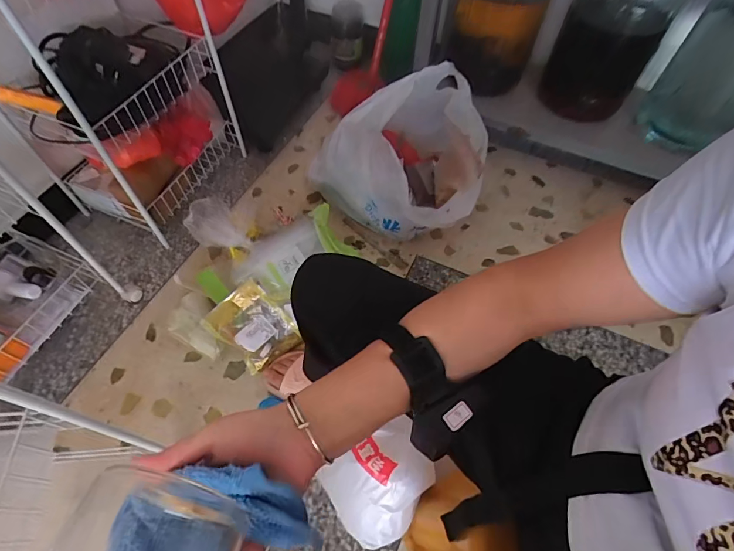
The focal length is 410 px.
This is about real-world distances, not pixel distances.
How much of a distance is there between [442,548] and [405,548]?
128mm

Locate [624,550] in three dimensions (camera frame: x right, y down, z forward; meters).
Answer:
(0.178, 0.191, 0.283)

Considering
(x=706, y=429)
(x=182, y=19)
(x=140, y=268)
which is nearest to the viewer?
(x=706, y=429)

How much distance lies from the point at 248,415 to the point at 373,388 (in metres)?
0.099

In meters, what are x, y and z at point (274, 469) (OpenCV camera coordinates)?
(-0.068, 0.143, 0.300)

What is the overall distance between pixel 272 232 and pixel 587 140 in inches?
37.02

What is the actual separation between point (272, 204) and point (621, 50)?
100.7 cm

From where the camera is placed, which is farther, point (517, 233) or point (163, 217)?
point (517, 233)

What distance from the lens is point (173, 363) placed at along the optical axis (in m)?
0.877

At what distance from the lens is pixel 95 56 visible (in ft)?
2.546

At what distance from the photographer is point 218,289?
0.870 m

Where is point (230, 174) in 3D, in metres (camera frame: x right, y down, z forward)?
(-0.406, -0.299, 1.214)

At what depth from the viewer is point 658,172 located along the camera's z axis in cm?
122.6

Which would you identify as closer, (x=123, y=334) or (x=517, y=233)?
(x=123, y=334)

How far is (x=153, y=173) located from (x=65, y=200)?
0.238 m

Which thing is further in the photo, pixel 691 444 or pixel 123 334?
pixel 123 334

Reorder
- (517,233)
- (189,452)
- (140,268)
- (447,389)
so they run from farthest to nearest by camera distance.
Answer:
(517,233) → (140,268) → (447,389) → (189,452)

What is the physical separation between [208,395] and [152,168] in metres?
0.552

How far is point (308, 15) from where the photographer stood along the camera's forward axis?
5.022ft

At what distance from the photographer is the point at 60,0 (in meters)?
0.618

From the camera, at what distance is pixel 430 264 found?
1.058 m

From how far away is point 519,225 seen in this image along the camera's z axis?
3.859ft

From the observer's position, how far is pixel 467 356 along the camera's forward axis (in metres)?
0.349
